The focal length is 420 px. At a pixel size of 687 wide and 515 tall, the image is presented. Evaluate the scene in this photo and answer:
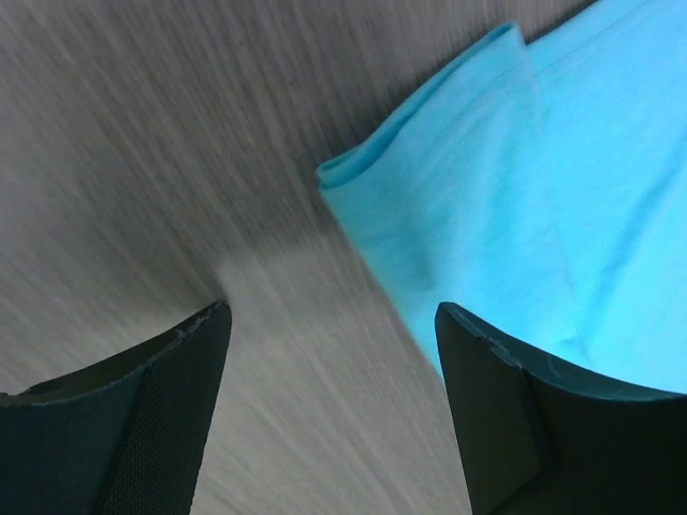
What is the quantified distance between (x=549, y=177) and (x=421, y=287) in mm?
71

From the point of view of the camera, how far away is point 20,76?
103 millimetres

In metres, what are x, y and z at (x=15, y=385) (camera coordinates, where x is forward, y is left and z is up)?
(0.137, 0.108, -0.041)

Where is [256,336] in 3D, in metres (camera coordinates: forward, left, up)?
(0.161, 0.034, -0.029)

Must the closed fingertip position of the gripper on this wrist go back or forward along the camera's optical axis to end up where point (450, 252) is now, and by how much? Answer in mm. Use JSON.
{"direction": "forward", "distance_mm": 26}

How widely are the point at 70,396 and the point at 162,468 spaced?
3.5 cm

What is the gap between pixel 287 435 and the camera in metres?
0.19

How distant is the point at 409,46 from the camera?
13.3cm

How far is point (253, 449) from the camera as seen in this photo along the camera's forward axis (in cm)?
18.6

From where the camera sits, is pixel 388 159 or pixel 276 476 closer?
pixel 388 159

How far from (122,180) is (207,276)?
40 millimetres

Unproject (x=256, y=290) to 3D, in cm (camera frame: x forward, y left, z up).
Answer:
(15.2, 3.2, -1.1)

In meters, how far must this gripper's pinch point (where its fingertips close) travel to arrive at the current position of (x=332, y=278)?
0.02

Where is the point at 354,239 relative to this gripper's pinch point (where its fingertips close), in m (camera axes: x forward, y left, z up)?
(0.007, -0.007, 0.026)

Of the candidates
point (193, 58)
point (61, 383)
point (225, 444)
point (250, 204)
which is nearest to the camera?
point (61, 383)

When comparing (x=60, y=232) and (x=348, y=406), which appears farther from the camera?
(x=348, y=406)

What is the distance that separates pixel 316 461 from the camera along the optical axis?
205 millimetres

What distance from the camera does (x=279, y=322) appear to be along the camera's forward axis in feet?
0.53

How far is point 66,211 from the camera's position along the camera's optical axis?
0.12 meters

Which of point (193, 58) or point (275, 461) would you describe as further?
point (275, 461)

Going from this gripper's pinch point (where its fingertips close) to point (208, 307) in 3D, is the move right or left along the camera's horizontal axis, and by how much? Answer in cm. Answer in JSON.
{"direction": "left", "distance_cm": 4.2}

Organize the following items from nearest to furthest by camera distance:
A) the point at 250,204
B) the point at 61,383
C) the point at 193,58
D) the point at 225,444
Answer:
1. the point at 61,383
2. the point at 193,58
3. the point at 250,204
4. the point at 225,444

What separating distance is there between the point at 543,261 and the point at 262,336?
133 millimetres

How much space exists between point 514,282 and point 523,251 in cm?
1.6

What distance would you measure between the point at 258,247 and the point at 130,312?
4.7 cm

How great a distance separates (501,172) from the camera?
0.17m

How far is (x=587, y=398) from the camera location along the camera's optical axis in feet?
0.20
